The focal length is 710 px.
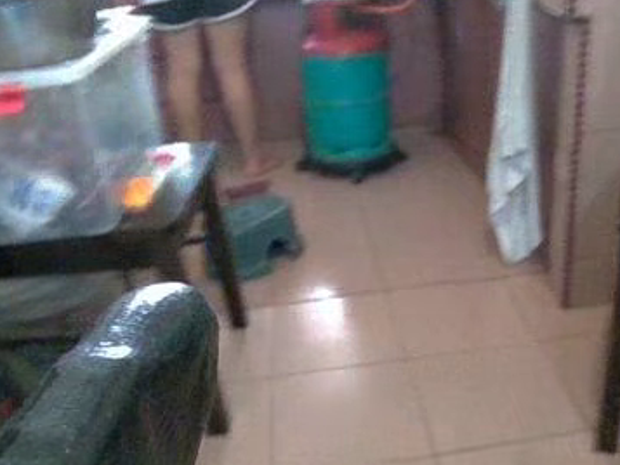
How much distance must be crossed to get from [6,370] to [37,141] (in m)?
0.39

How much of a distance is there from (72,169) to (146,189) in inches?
5.66

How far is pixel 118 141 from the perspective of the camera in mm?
1112

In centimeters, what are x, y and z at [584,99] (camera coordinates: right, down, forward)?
(49.0, -23.9, 123.3)

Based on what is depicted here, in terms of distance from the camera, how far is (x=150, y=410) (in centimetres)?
7.6

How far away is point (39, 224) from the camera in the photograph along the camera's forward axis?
3.434 ft

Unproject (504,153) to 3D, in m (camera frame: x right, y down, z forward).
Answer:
(0.412, -0.168, 1.476)

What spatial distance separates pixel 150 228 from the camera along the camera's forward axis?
1063mm

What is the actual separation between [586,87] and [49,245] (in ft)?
3.00

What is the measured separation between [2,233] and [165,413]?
1047 millimetres

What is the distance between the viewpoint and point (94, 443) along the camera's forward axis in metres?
0.07

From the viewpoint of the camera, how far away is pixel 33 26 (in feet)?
3.25

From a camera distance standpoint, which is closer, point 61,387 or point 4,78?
point 61,387

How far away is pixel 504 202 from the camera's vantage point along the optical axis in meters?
1.55

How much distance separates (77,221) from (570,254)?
0.91 meters

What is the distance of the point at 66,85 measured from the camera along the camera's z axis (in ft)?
3.17

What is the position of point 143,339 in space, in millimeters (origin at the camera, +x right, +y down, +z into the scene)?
(-19, 12, 82)

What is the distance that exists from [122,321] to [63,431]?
0.072 ft

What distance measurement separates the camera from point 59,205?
1.04 metres
